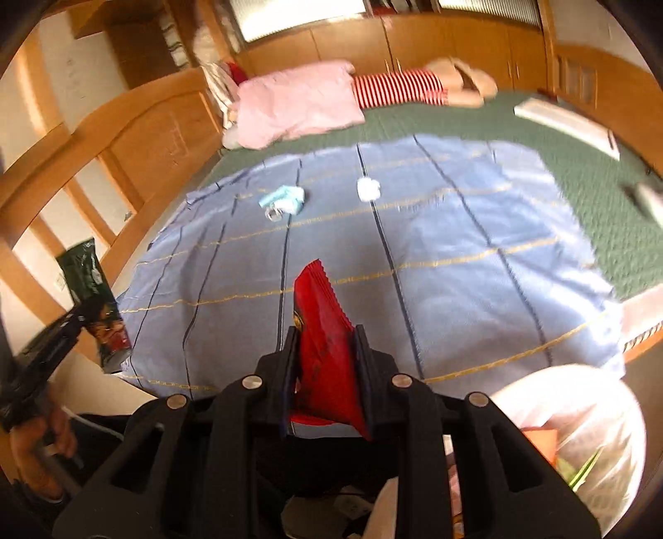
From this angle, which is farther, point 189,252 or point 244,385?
point 189,252

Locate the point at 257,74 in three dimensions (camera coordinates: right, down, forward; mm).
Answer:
(-404, -1115, 1094)

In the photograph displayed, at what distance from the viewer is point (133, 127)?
0.516 metres

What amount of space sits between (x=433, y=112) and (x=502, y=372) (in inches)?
35.80

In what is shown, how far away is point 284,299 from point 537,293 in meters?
0.368

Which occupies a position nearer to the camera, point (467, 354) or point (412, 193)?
point (467, 354)

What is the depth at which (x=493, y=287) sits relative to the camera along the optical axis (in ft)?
0.957

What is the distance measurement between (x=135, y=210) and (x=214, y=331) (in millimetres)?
509

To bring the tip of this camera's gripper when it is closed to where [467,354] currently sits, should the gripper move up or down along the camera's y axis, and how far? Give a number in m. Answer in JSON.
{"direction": "down", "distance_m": 0.061}

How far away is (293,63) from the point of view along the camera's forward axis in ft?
3.449

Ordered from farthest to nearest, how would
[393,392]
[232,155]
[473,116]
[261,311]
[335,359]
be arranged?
1. [232,155]
2. [473,116]
3. [261,311]
4. [335,359]
5. [393,392]

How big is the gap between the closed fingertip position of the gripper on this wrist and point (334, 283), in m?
0.240

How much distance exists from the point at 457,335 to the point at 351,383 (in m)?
0.233

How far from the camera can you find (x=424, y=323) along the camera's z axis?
29.2 cm

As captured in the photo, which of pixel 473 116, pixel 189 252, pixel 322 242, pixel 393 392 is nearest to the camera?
pixel 393 392

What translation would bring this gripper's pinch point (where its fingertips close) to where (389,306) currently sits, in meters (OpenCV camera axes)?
(0.077, 0.010, 0.191)

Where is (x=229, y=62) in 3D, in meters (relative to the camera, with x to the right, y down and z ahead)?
(-0.535, -1.117, 0.957)

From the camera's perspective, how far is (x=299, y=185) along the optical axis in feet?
1.907

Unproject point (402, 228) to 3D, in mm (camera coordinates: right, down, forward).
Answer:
(121, -68, 405)

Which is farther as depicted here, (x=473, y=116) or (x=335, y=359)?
(x=473, y=116)

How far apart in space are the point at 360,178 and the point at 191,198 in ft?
1.781

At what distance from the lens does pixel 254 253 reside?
18.15 inches

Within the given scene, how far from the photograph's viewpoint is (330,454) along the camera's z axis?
0.232m

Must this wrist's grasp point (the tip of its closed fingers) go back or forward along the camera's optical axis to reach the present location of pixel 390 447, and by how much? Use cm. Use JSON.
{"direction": "forward", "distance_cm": 9.3}

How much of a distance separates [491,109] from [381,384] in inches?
44.57

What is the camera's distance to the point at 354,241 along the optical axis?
0.414 m

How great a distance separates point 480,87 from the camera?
73.8 cm
